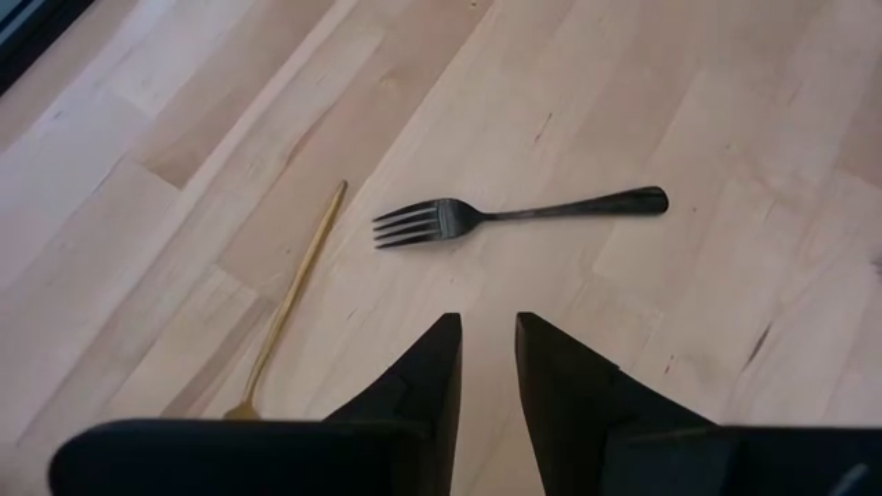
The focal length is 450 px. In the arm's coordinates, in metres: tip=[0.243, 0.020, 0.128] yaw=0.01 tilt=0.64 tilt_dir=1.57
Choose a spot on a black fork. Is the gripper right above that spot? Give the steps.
Black fork: pixel (438, 219)
Going straight down, the gripper lands at: (462, 360)
Error right in the picture ~ -0.012 m
Error up in the picture ~ 0.077 m
Picture right, in the arm's axes = (cos(yaw), sin(yaw)) = (cos(0.01), sin(0.01)) = (1.000, 0.010)
Picture up, in the arm's axes = (-sin(yaw), cos(yaw)) = (-0.010, 1.000)
Move = error right * picture right + error up * picture up = -0.012 * (1.000, 0.010) + 0.077 * (-0.010, 1.000) = (-0.013, 0.077) m
Goal = tip + move = (0.243, 0.020) + (-0.013, 0.077) = (0.230, 0.097) m
Distance to move = sqrt((-0.013)**2 + 0.077**2) = 0.078 m
Lined up (within 0.02 m)? 0.078 >= 0.02, so no
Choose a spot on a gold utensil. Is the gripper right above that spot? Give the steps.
Gold utensil: pixel (245, 405)
Going straight down, the gripper lands at: (462, 360)
Error right in the picture ~ -0.117 m
Error up in the picture ~ -0.024 m
Picture right, in the arm's axes = (cos(yaw), sin(yaw)) = (cos(0.01), sin(0.01)) = (1.000, 0.010)
Picture up, in the arm's axes = (-sin(yaw), cos(yaw)) = (-0.010, 1.000)
Move = error right * picture right + error up * picture up = -0.117 * (1.000, 0.010) + (-0.024) * (-0.010, 1.000) = (-0.117, -0.025) m
Goal = tip + move = (0.243, 0.020) + (-0.117, -0.025) = (0.126, -0.005) m
Distance to move = sqrt((-0.117)**2 + (-0.025)**2) = 0.120 m
Lined up (within 0.02 m)? 0.120 >= 0.02, so no
